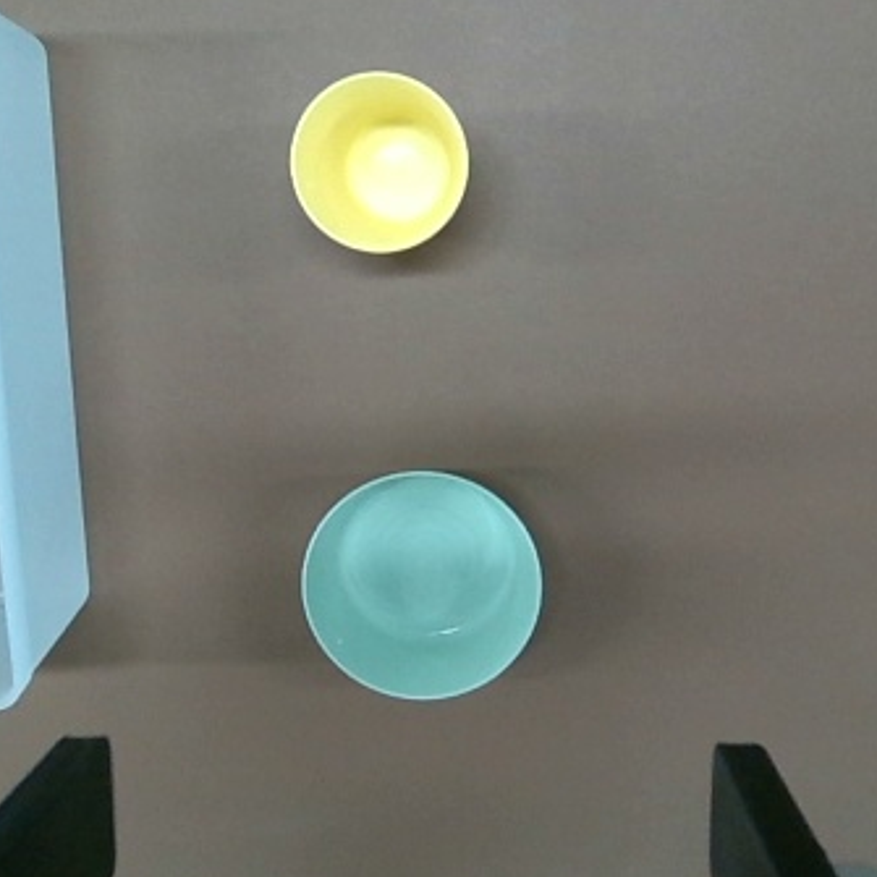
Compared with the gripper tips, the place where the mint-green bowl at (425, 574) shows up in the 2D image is higher.
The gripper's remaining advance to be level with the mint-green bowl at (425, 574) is 0.383m.
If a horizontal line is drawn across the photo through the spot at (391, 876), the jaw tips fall above it.
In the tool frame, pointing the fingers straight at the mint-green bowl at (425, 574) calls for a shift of 0.021m left and 0.080m down.
